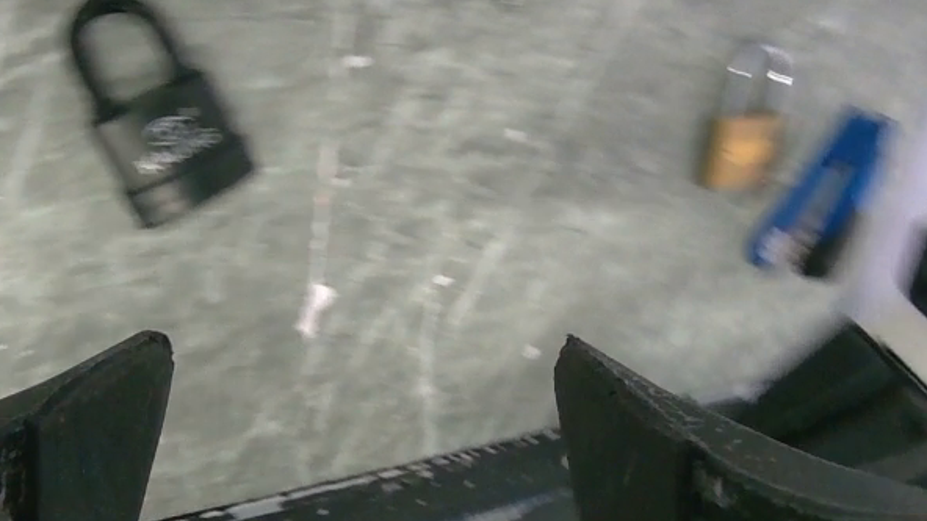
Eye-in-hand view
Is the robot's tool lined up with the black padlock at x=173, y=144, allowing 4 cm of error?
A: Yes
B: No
B: No

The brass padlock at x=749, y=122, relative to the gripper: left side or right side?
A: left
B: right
B: right

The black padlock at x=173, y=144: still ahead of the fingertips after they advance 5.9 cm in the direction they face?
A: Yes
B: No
A: Yes

